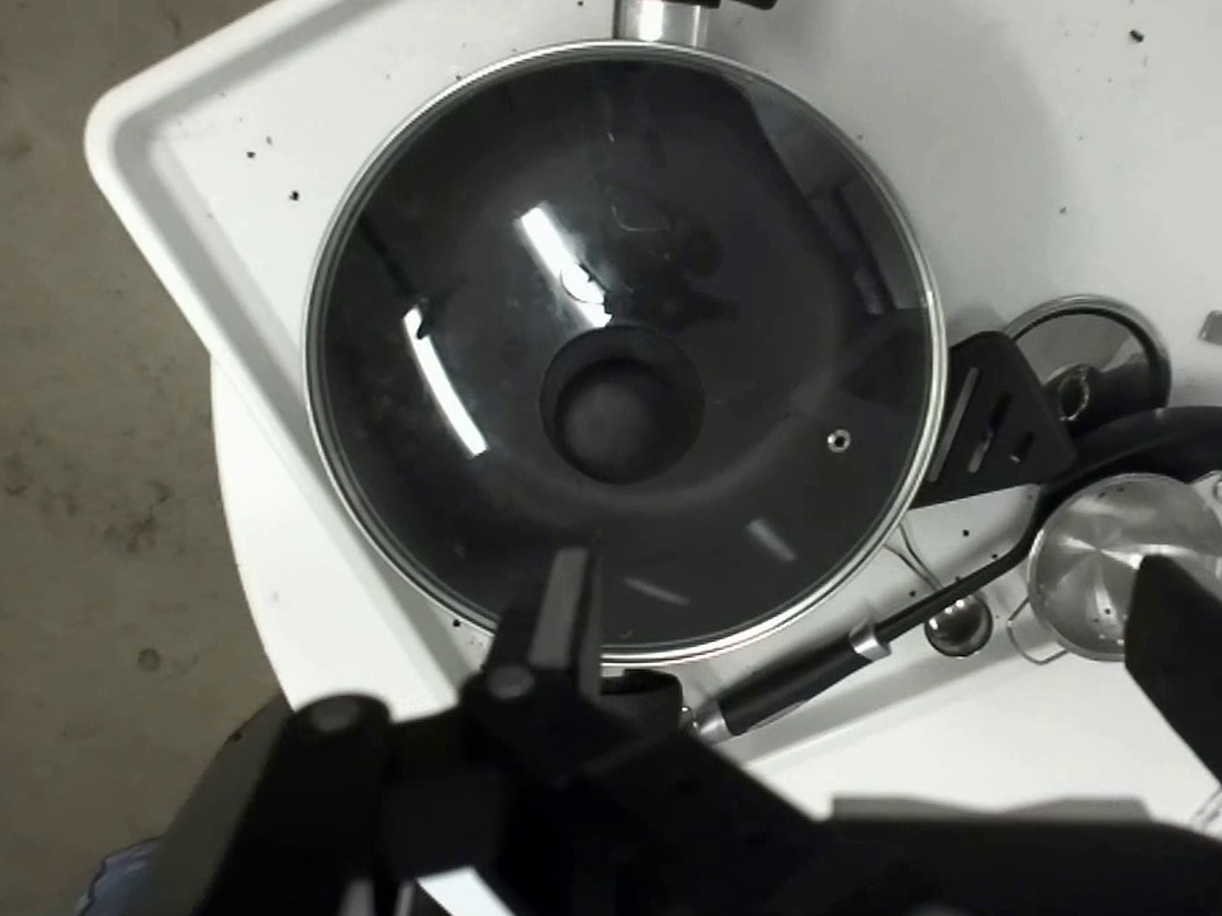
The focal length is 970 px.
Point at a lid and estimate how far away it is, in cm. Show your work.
Position in the image: (534, 261)
Endpoints: (322, 260), (933, 436)
Size in the image = √((933 - 322)² + (436 - 260)²) = 636 px
Real size ≈ 26.3 cm
Distance from the camera = focal length × real size / size in the image = 970 × 26.3 / 636 = 40.1 cm
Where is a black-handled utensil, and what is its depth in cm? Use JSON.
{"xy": [1179, 443], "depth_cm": 43.0}
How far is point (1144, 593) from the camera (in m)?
0.16
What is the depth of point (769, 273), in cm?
41.3
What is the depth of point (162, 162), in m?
0.48
